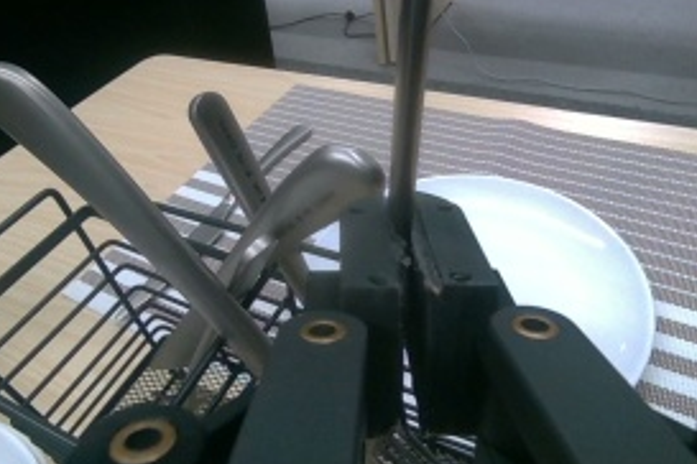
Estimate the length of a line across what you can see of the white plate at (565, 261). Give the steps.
Actual span ≈ 16.7 cm
Edges: (438, 176), (653, 327)
Span in the image = √((653 - 438)² + (327 - 176)²) = 263 px
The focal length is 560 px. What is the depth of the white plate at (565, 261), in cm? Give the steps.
Depth = focal length · actual span / span in the image = 560 · 16.7 / 263 = 35.6 cm
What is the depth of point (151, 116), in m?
0.56
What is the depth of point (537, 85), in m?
1.69
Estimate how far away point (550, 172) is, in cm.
41.7
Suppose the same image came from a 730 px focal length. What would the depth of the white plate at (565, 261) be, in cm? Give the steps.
Depth = focal length · actual span / span in the image = 730 · 16.7 / 263 = 46.4 cm
